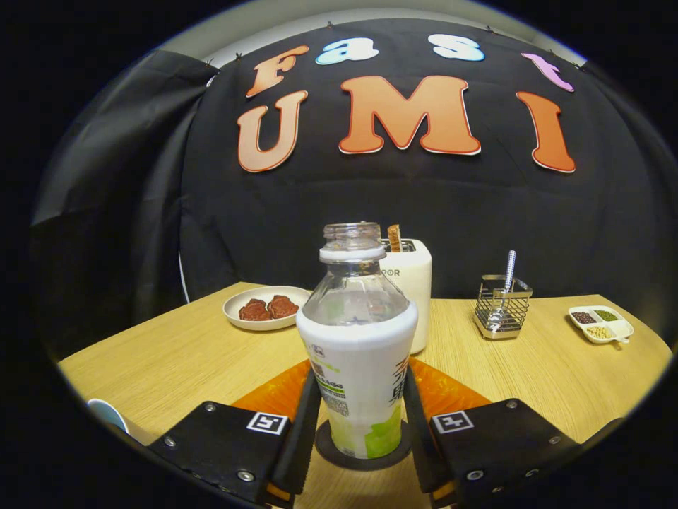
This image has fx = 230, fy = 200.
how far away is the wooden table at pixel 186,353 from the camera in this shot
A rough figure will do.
286 mm
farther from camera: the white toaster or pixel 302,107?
pixel 302,107
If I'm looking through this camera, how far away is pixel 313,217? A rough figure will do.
591 mm
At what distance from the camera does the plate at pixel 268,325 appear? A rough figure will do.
373 mm
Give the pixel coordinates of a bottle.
359,353
